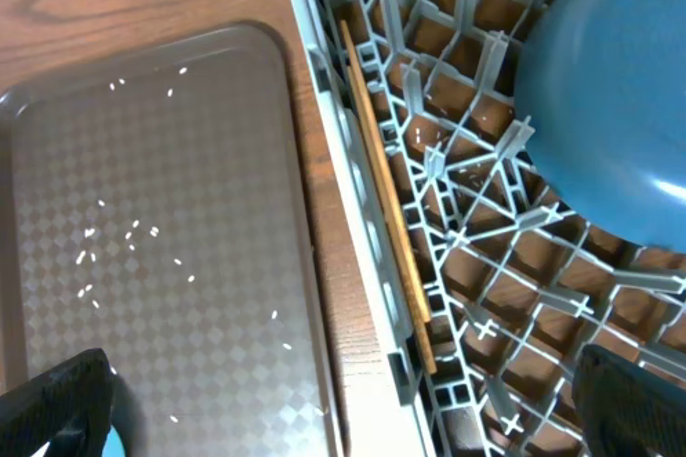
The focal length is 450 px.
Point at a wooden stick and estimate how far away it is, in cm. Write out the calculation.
Location: (400, 245)
Endpoints: (341, 21), (435, 370)
Apparent span = sqrt((435 - 341)**2 + (370 - 21)**2) = 361 px
Real span ~ 27.4 cm
Distance = focal length * real span / apparent span = 450 * 27.4 / 361 = 34.2 cm
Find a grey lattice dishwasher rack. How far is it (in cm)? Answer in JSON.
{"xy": [471, 181], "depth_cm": 34.0}
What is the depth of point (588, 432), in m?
0.089
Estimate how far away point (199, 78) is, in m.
0.395
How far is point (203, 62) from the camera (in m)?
0.396
